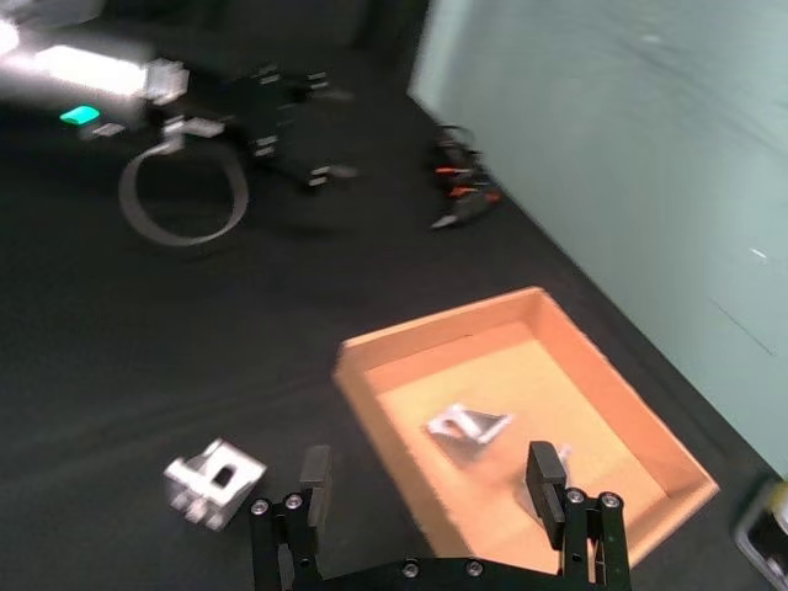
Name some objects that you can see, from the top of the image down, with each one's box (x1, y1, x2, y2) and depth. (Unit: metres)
- orange open box: [336, 288, 718, 571]; 0.428 m
- silver metal bracket: [426, 404, 513, 465]; 0.344 m
- silver metal bracket: [164, 440, 267, 531]; 0.239 m

